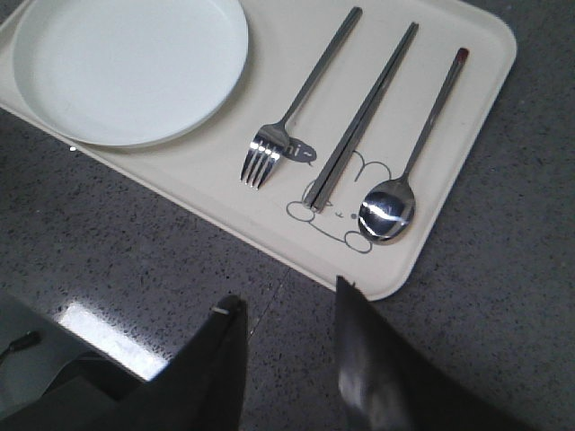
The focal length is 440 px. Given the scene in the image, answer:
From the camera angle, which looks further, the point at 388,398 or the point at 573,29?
the point at 573,29

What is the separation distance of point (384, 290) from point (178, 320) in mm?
138

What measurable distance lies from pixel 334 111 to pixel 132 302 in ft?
0.672

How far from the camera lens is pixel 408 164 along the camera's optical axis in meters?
0.325

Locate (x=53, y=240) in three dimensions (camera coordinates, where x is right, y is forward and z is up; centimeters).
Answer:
(-16.3, 31.4, -2.5)

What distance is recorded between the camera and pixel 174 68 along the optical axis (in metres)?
0.362

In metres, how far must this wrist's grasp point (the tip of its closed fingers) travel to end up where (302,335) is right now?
0.183

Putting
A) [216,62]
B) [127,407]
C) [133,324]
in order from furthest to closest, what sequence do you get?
[216,62] > [133,324] > [127,407]

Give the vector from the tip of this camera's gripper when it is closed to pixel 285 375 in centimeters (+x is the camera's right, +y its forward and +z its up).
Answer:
(-0.3, 16.6, -7.7)

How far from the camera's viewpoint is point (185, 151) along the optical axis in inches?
13.29

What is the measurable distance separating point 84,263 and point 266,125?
161 millimetres

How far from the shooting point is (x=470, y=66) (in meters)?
0.364

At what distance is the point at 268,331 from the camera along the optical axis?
0.292 meters

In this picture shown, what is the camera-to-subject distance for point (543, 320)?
0.966 ft

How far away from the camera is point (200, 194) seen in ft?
1.066

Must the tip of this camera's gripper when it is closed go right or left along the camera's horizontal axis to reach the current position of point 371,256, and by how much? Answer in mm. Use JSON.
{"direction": "right", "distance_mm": 57}

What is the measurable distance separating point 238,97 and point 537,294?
0.259 m

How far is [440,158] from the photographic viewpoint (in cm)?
33.5

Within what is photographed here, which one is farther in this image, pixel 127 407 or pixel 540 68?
pixel 540 68

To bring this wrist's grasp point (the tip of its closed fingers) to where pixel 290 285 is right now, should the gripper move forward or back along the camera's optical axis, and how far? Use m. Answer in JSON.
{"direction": "forward", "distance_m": 0.187}

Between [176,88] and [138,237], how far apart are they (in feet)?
0.406

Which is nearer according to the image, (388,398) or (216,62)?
(388,398)

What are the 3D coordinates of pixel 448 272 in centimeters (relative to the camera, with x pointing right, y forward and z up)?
(11.3, 30.6, -4.6)

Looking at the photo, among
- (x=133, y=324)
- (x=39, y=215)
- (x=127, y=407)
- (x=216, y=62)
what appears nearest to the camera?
(x=127, y=407)

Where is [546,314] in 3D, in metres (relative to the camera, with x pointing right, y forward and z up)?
(0.174, 0.296, -0.073)

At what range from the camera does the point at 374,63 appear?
36.6 centimetres

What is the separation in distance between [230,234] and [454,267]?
15.8cm
